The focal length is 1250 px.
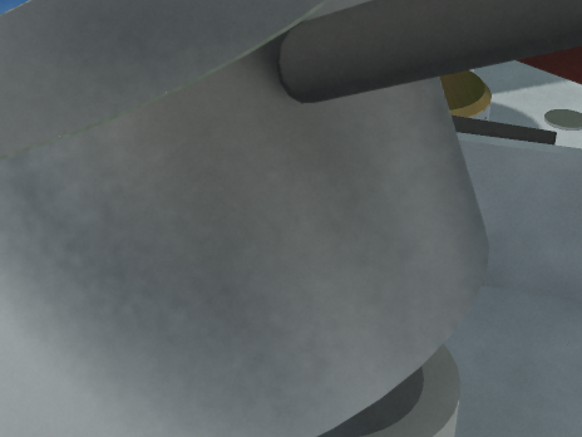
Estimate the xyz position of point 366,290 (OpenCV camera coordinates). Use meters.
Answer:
(0.022, 0.021, 0.364)

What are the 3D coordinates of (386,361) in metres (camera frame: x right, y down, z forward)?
(0.028, 0.042, 0.374)

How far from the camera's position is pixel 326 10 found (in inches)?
13.38

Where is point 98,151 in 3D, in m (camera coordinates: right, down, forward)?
(-0.050, -0.017, 0.321)

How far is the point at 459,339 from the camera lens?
0.543m

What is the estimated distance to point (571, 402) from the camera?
0.509 metres

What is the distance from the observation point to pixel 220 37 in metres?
0.507

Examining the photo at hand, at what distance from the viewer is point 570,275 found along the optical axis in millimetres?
569

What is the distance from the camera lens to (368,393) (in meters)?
0.372

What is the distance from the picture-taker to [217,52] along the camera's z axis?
511 mm

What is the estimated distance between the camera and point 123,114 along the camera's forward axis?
318mm

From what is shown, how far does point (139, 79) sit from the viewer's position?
1.691 feet
